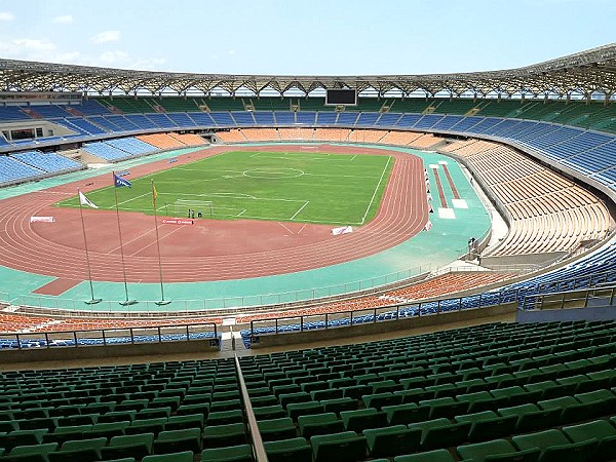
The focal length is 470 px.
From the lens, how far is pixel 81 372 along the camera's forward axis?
12.4 meters

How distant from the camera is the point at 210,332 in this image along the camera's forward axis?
54.5 ft

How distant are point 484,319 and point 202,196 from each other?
34.2 m

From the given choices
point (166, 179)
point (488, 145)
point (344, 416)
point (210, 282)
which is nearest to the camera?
point (344, 416)

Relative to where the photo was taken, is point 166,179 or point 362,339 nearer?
point 362,339

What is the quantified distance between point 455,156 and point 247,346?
60.8 metres

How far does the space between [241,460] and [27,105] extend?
80.6m

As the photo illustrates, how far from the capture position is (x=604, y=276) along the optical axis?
15266 millimetres

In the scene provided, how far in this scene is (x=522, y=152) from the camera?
59406 mm

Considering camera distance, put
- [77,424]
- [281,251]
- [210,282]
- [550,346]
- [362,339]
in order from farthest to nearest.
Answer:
[281,251] > [210,282] > [362,339] > [550,346] > [77,424]

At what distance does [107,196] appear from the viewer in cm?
4569

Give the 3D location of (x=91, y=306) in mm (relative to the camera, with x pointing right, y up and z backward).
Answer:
(-10437, -3644, -22828)

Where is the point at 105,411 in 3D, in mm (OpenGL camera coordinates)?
(-3445, -3061, -8031)

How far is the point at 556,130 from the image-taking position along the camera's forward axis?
191ft

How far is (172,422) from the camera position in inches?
261

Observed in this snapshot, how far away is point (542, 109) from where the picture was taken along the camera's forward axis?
7181 centimetres

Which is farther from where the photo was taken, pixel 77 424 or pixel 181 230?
pixel 181 230

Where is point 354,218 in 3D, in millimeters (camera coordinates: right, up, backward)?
(3752, 1031, -37969)

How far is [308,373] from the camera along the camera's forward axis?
381 inches

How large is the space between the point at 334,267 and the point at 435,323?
1229 centimetres

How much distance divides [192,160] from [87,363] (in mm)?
56493

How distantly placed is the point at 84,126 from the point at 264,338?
233ft

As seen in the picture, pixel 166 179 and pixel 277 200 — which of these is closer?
pixel 277 200
